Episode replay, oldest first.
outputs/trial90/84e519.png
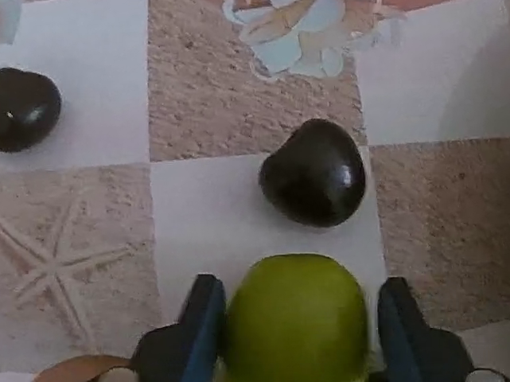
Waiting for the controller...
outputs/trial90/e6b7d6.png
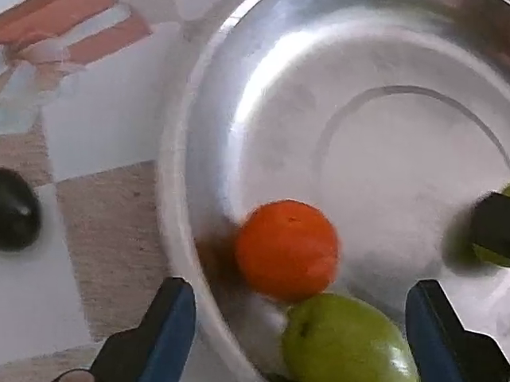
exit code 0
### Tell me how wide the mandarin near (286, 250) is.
1.4 inches

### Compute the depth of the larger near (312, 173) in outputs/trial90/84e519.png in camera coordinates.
5.0 inches

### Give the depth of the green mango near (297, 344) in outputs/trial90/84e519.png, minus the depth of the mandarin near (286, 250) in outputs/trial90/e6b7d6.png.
-2.1 inches

